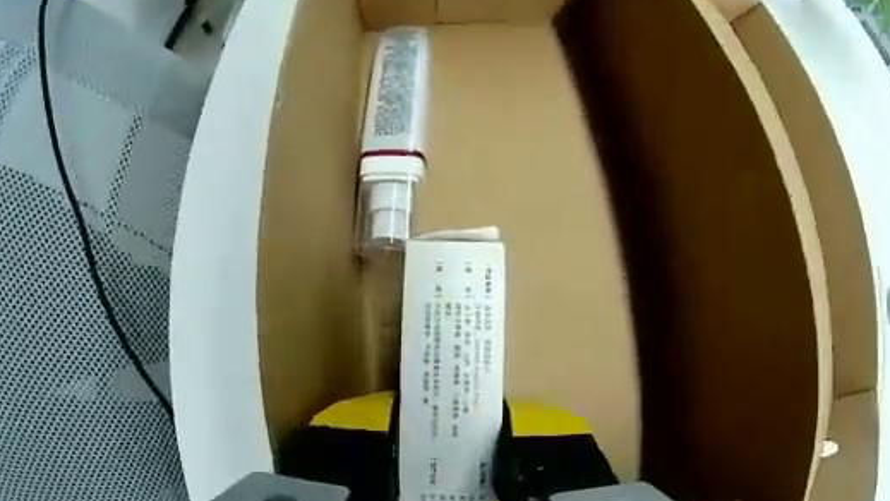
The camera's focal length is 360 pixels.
### Width across the tube, please. (in cm) Format: JSON
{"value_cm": 2.7}

### Now find how far the box seen at (630, 119) is from the tube seen at (393, 132). (in cm) Format: JSON
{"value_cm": 12.0}

